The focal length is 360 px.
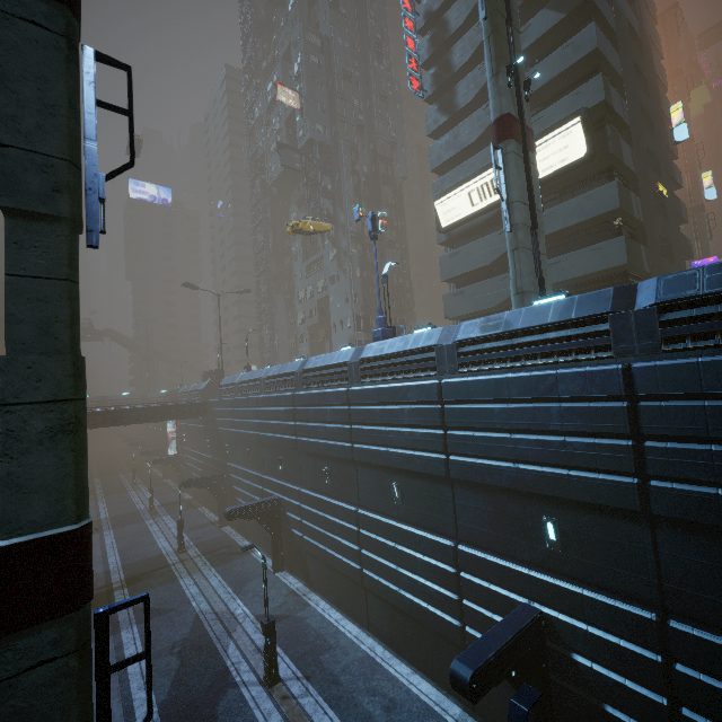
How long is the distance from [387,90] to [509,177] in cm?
4978

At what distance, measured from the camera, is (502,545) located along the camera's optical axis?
11883mm

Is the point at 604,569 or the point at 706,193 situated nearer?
the point at 604,569

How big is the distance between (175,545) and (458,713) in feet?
85.0

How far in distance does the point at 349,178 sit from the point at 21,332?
1772 inches

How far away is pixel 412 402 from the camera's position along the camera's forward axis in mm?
14789

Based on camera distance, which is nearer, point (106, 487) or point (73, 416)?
point (73, 416)

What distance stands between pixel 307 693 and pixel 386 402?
11941 millimetres

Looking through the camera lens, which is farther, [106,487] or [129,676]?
[106,487]

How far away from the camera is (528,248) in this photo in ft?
46.4

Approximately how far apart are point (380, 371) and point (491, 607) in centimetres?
975

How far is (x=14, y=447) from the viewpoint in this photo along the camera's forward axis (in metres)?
4.75

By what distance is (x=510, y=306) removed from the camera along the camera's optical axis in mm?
25000

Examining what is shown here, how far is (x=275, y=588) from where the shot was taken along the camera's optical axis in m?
22.3

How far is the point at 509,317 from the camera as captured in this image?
12273mm

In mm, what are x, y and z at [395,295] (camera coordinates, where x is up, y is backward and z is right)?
(8524, -46625, 4444)

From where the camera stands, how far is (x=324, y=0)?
149 feet

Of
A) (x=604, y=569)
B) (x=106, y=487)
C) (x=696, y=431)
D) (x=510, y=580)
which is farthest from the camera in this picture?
(x=106, y=487)

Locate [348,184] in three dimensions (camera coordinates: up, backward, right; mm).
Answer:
(21396, -43750, -1572)

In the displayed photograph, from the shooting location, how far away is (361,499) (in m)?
17.9

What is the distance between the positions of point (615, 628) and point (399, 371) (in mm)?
10609

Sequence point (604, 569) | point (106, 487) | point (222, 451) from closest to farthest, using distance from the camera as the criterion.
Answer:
point (604, 569) < point (222, 451) < point (106, 487)

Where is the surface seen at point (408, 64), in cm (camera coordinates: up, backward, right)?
(2285, -2786, 370)
